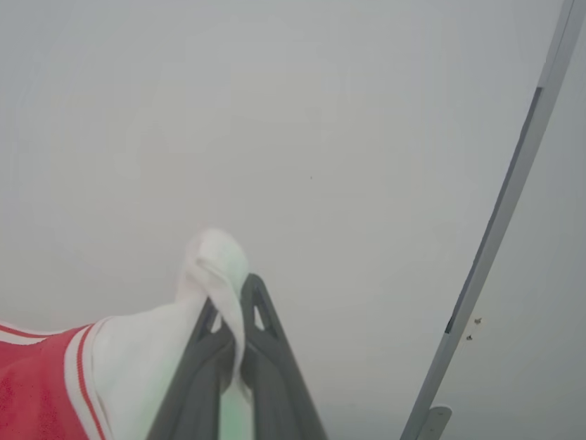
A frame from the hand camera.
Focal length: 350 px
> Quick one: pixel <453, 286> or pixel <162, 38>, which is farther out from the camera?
Pixel <453, 286> is the farther one.
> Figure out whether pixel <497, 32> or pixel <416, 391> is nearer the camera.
Pixel <497, 32>, I think.
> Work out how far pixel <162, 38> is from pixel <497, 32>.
Looks like 33.6 cm.
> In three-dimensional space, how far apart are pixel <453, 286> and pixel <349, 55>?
Looks like 33.8 cm.
